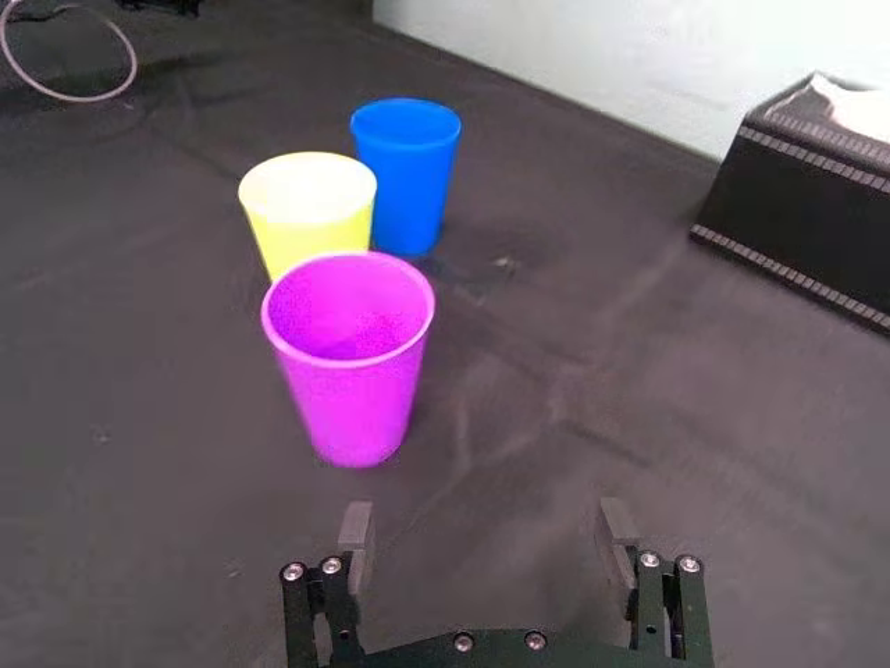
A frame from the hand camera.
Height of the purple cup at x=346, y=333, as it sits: 3.2 in
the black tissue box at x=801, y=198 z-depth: 13.4 in
